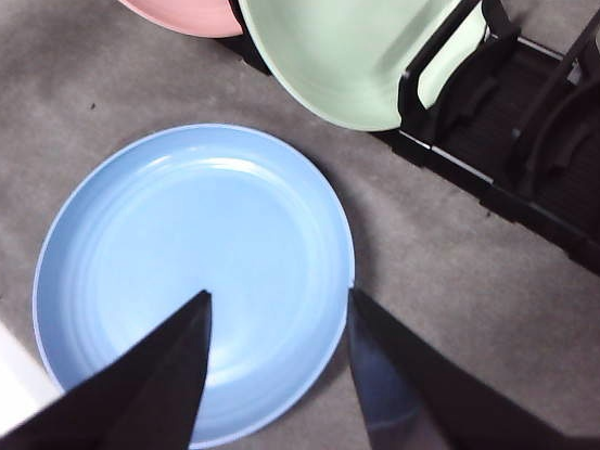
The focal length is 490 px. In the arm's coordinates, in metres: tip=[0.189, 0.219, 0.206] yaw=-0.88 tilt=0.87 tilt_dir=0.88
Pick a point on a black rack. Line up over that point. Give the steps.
Black rack: pixel (518, 129)
Spot straight below the gripper: (344, 382)
Error right in the image ≈ 0.100 m
Error up in the image ≈ 0.110 m
Image right, in the arm's axes = (cos(yaw), sin(yaw)) = (cos(-0.88), sin(-0.88)) = (0.637, -0.771)
Image up, in the arm's axes = (-sin(yaw), cos(yaw)) = (0.771, 0.637)
Move = error right × image right + error up × image up = 0.100 × (0.637, -0.771) + 0.110 × (0.771, 0.637) = (0.149, -0.007) m
Target = tip + move = (0.189, 0.219) + (0.149, -0.007) = (0.338, 0.212) m
Distance to move = √(0.149² + (-0.007)²) = 0.149 m
Lined up already (within 0.02 m)? 0.149 ≥ 0.02, so no
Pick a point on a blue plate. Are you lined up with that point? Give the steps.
Blue plate: pixel (218, 208)
Spot straight below the gripper: (344, 382)
Error right in the image ≈ -0.076 m
Error up in the image ≈ 0.110 m
Image right, in the arm's axes = (cos(yaw), sin(yaw)) = (cos(-0.88), sin(-0.88)) = (0.637, -0.771)
Image up, in the arm's axes = (-sin(yaw), cos(yaw)) = (0.771, 0.637)
Move = error right × image right + error up × image up = -0.076 × (0.637, -0.771) + 0.110 × (0.771, 0.637) = (0.036, 0.129) m
Target = tip + move = (0.189, 0.219) + (0.036, 0.129) = (0.225, 0.348) m
Distance to move = √(0.036² + 0.129²) = 0.134 m
Lined up (within 0.02 m)? 0.134 ≥ 0.02, so no
